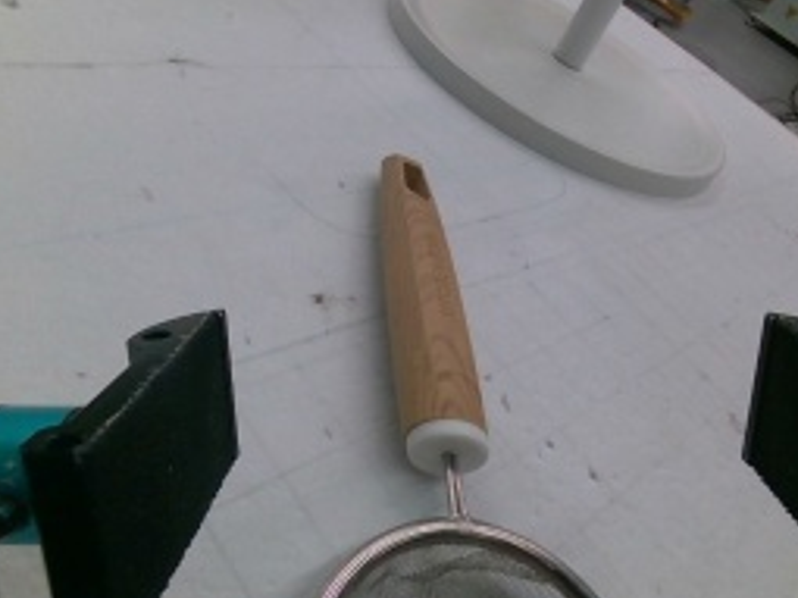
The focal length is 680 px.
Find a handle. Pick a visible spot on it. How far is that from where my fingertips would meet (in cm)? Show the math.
Where the fingertips would meet: pixel (483, 364), depth: about 11.4 cm
Handle: pixel (442, 411), depth: about 15.4 cm
Ahead = object depth - fingertip depth = 15.4 - 11.4 = 4.0 cm
Right of the fingertips: about -0.6 cm
Down from the fingertips: about 1.3 cm
Straight-line distance = sqrt(ahead^2 + right^2 + down^2) = sqrt(4.0^2 + (-0.6)^2 + 1.3^2) = 4.2 cm
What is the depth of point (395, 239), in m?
0.202
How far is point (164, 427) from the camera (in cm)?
7.8
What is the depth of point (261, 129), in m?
0.235
